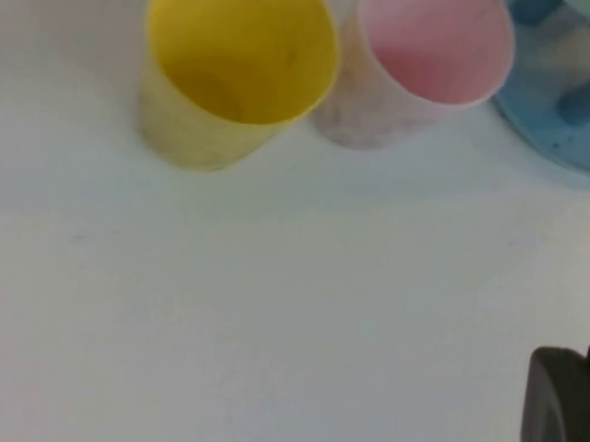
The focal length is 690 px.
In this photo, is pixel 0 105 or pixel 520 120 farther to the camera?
pixel 520 120

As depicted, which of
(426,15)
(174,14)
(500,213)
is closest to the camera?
(174,14)

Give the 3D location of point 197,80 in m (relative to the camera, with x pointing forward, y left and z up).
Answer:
(0.347, 0.049, 0.070)

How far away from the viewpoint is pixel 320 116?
369 mm

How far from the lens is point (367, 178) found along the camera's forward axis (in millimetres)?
377

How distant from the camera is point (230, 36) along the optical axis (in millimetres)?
319

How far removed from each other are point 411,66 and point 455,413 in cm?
18.4

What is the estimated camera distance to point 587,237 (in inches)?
16.35

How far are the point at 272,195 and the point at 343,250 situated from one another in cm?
4.7

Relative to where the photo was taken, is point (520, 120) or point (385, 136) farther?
point (520, 120)

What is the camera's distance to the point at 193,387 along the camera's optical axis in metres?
0.316

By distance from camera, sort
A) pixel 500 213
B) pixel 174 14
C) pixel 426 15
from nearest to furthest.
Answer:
pixel 174 14 < pixel 426 15 < pixel 500 213

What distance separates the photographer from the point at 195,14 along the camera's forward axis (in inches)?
11.89

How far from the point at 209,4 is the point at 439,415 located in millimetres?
228

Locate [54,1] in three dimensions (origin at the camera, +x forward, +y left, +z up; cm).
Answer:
(35.4, 12.1, 11.0)

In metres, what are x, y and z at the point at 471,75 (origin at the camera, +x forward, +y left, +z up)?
(0.344, -0.088, 0.073)

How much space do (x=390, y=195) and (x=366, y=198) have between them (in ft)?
0.049

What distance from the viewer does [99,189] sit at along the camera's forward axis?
33.0 cm

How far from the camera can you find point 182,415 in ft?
1.021

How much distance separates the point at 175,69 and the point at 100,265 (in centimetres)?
10.0

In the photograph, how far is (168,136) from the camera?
0.315 metres

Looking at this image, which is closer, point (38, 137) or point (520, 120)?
point (38, 137)

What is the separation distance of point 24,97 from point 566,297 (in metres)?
0.310
